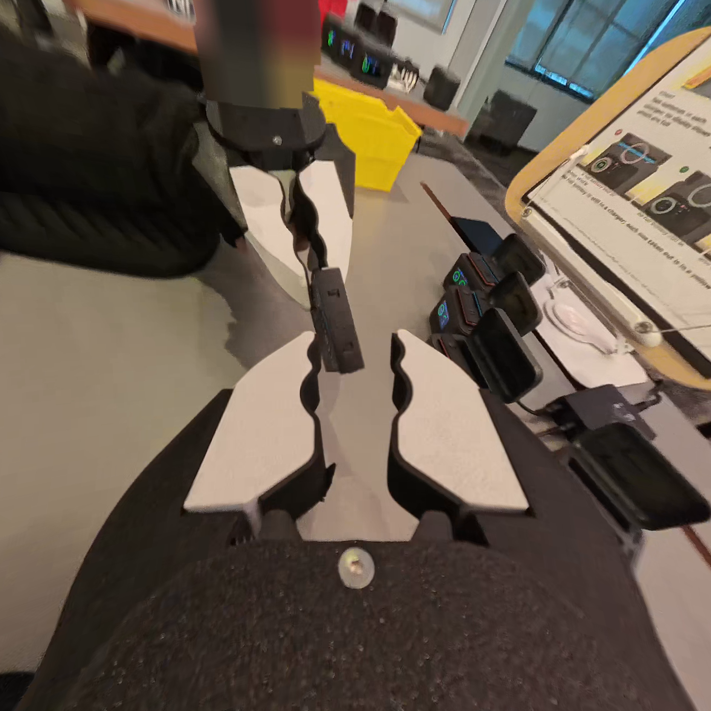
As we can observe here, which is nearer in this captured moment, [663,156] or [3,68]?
[3,68]

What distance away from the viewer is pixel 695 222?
0.286m

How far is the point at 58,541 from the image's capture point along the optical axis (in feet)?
0.521

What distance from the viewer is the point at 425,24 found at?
10.222 feet

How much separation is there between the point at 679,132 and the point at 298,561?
0.498 meters

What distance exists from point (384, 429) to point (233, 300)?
0.187 meters

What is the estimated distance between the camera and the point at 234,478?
0.067 m

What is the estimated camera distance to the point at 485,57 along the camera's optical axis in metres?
3.282

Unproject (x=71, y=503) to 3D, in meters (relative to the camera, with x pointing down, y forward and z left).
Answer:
(0.082, 0.169, 0.157)

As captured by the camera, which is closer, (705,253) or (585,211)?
(705,253)

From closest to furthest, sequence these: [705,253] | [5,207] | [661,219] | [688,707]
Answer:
[688,707] → [5,207] → [705,253] → [661,219]

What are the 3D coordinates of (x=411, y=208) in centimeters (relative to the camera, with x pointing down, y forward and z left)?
(-26.1, 53.9, -10.0)

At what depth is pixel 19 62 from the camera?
21.7 centimetres

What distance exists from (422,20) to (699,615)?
463.5cm

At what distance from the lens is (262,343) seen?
272 millimetres

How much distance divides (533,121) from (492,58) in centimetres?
126.1

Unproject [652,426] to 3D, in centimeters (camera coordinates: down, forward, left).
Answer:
(8.9, 37.9, -37.1)

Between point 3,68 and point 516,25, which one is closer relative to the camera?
point 3,68

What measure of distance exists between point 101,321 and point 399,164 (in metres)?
0.481

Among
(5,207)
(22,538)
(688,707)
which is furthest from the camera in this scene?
(5,207)

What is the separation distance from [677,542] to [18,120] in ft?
2.150

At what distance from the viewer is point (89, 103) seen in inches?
9.07

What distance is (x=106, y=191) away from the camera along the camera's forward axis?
26.8cm
